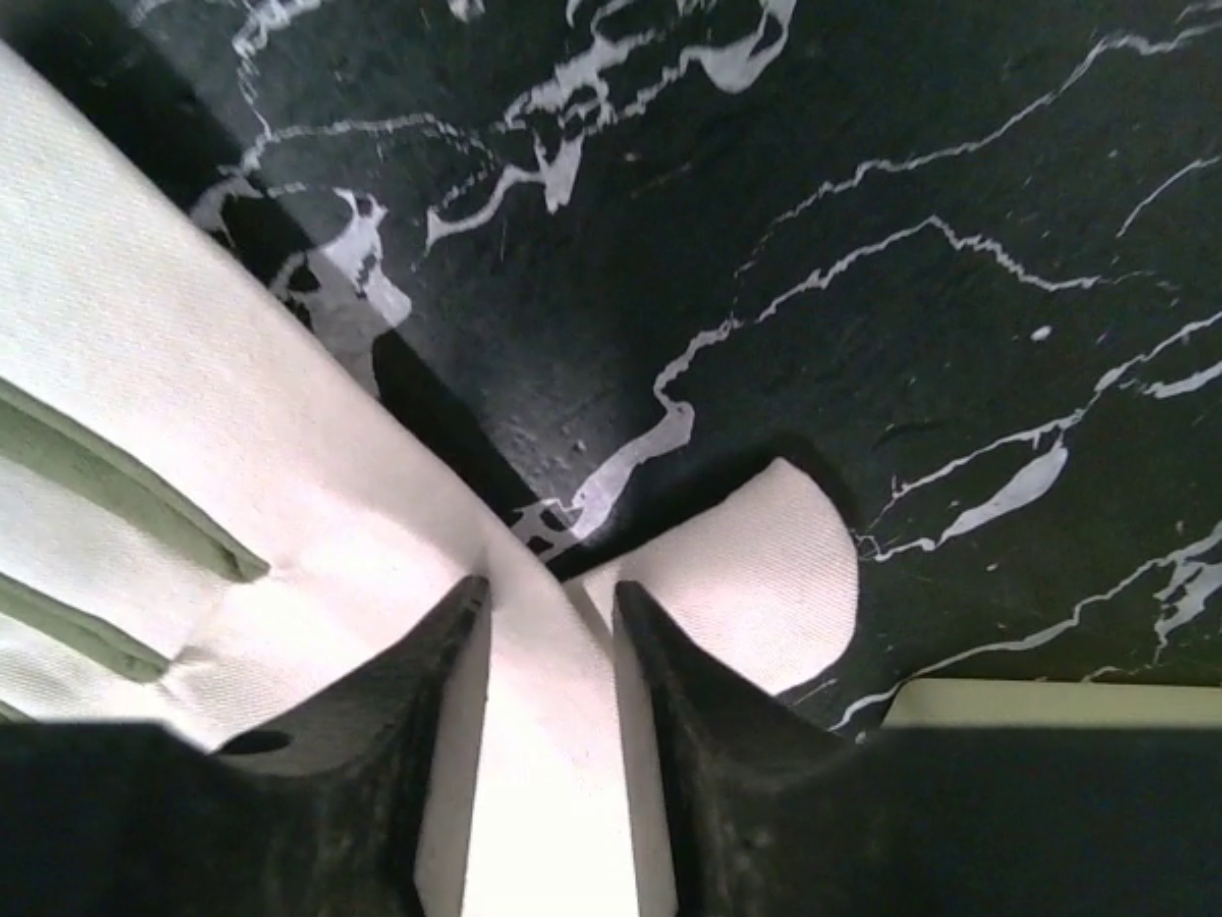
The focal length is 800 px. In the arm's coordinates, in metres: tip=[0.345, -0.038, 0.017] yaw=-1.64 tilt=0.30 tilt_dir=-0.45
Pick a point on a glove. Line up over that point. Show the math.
Glove: at (100, 410)
Going straight down, the gripper lands at: (550, 596)
Error right in the image ≈ -0.065 m
Error up in the image ≈ 0.046 m
Image right, in the arm's axes = (cos(yaw), sin(yaw)) = (cos(-1.64), sin(-1.64)) = (-0.069, -0.998)
Image up, in the arm's axes = (-sin(yaw), cos(yaw)) = (0.998, -0.069)
Move = error right × image right + error up × image up = -0.065 × (-0.069, -0.998) + 0.046 × (0.998, -0.069) = (0.050, 0.062) m
New position = tip + move = (0.345, -0.038) + (0.050, 0.062) = (0.395, 0.024) m
Length of the move = √(0.050² + 0.062²) = 0.080 m
Lined up before moving (within 0.02 m)? 0.080 ≥ 0.02, so no
